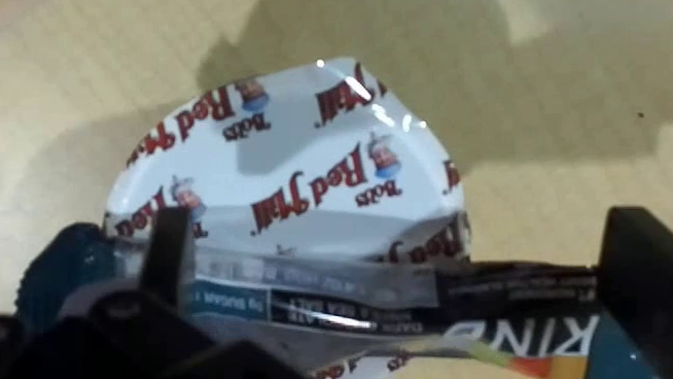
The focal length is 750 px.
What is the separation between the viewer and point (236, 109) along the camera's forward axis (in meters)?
0.186

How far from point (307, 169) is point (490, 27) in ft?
0.374

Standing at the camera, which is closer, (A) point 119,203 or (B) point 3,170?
(A) point 119,203

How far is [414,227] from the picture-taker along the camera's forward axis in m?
0.201

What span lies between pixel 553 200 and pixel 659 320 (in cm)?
15.3

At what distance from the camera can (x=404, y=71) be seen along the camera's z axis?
274mm

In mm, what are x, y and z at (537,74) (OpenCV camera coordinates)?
(72, -42, 280)

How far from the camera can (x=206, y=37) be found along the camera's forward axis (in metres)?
0.261

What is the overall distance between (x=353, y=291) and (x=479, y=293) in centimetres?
3.0

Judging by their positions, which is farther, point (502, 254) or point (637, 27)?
point (502, 254)

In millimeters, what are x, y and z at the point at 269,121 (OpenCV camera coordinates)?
(-17, -17, 188)

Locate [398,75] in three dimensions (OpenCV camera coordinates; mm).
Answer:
(22, -41, 274)

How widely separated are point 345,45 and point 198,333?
0.580 feet

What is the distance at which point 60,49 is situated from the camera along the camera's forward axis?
0.256 meters

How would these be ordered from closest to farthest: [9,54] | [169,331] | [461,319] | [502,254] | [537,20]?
[169,331], [461,319], [9,54], [537,20], [502,254]

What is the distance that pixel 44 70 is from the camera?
0.843 ft

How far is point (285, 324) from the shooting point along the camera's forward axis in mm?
183

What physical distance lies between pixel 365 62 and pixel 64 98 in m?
0.109

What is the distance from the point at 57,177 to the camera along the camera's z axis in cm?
26.9

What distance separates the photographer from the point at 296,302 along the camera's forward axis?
7.26 inches

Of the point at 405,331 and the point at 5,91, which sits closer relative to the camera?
the point at 405,331

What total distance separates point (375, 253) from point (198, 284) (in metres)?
0.048

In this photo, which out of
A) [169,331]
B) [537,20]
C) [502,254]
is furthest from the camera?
[502,254]
